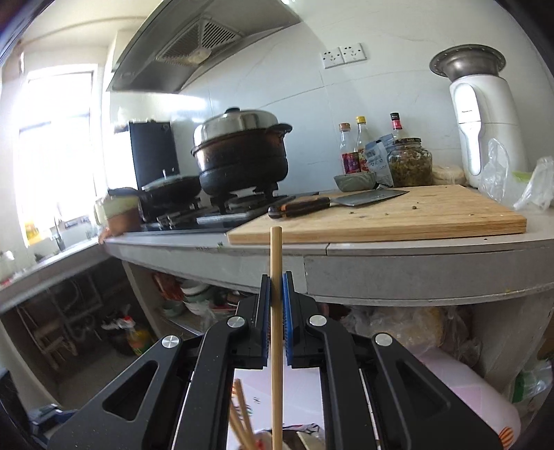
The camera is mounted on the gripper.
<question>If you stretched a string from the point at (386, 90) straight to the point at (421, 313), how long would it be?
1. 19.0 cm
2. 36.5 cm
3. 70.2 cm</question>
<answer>3.</answer>
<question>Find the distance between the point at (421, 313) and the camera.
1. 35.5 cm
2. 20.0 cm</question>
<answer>1.</answer>
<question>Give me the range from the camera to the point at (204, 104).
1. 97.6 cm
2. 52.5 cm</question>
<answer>1.</answer>
